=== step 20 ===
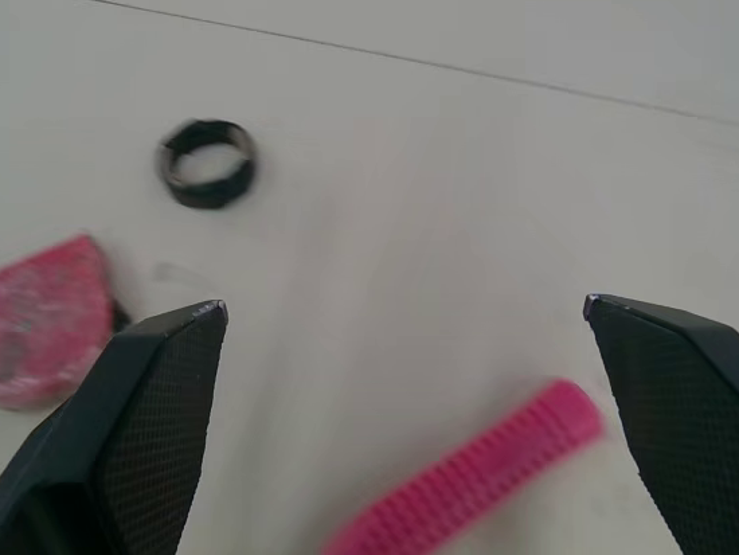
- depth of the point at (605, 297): 99 millimetres
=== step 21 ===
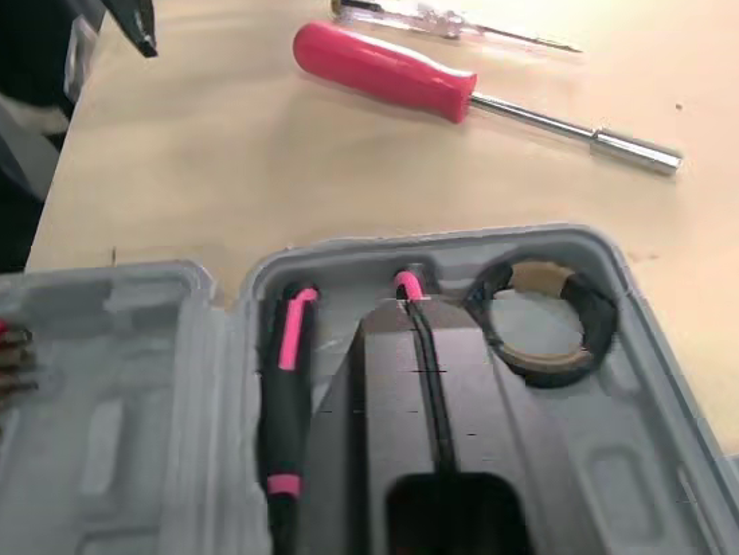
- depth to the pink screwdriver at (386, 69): 228 millimetres
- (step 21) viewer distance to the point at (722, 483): 126 millimetres
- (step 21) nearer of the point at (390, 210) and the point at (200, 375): The point at (200, 375)
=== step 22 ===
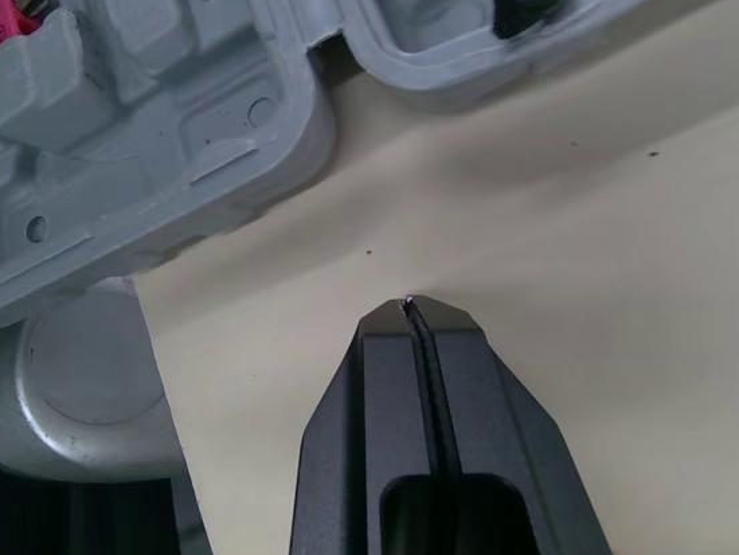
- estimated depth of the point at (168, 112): 125 millimetres
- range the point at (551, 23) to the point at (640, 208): 42 millimetres
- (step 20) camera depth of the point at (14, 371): 178 millimetres
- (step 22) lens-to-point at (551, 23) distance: 82 millimetres
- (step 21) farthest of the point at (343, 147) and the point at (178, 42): The point at (178, 42)
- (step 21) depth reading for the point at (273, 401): 144 millimetres
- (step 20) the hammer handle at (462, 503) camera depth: 155 millimetres
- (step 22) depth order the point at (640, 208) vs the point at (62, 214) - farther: The point at (62, 214)
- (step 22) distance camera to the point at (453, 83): 89 millimetres
